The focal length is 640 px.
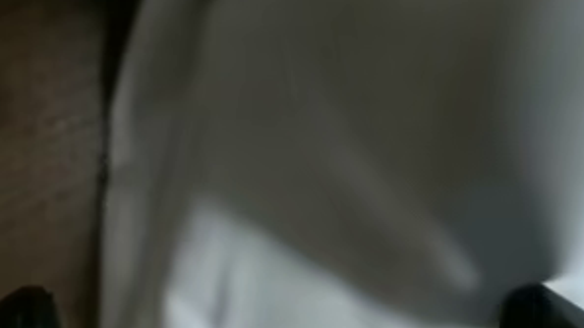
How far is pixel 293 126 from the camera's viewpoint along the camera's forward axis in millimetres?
122

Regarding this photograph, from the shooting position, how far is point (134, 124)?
0.119m

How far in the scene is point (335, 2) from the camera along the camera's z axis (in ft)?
0.371

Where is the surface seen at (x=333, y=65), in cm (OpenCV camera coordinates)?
(0.8, -1.9, 11.9)

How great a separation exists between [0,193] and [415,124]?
8.2 centimetres

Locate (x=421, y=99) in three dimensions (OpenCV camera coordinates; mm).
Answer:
(26, -13, 129)

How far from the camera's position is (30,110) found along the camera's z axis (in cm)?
11.4

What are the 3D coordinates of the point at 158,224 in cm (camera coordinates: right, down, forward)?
(-2.7, 1.2, 12.8)

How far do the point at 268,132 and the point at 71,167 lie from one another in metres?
0.038

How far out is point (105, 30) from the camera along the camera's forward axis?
110 mm

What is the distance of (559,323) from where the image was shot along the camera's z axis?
85 mm

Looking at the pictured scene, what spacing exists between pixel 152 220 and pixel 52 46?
1.56 inches

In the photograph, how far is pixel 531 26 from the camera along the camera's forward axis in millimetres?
126

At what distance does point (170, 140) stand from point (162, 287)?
33 millimetres

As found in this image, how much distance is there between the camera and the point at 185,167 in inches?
4.83

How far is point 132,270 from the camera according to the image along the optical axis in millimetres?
133

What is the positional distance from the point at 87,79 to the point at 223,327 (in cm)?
6.1
